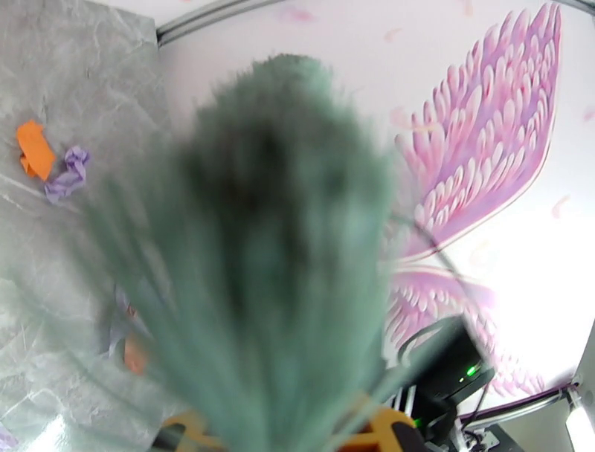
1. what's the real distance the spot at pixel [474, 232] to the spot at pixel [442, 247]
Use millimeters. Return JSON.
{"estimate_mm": 72}
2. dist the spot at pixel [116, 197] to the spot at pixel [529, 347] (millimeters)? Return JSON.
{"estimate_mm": 928}
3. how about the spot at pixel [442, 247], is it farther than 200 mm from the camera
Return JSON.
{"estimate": true}
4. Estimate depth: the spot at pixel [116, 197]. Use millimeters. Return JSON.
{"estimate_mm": 338}
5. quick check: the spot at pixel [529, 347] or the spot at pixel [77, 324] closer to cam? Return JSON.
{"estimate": "spot at pixel [77, 324]"}
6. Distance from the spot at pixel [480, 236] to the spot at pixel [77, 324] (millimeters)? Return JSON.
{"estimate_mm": 640}
